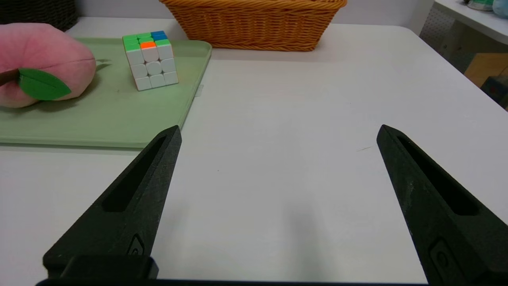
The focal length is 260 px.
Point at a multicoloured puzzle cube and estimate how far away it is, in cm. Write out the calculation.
Pixel: (149, 49)
Endpoints: (145, 33), (156, 87)
Size in the image = √((156 - 145)² + (87 - 33)²) = 55 px
Physical size ≈ 6.9 cm
Depth = focal length × physical size / size in the image = 260 × 6.9 / 55 = 32.6 cm
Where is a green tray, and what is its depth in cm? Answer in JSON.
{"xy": [115, 117], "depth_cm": 29.7}
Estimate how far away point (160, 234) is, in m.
0.195
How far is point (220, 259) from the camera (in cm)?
18.1
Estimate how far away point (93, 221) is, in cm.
6.8
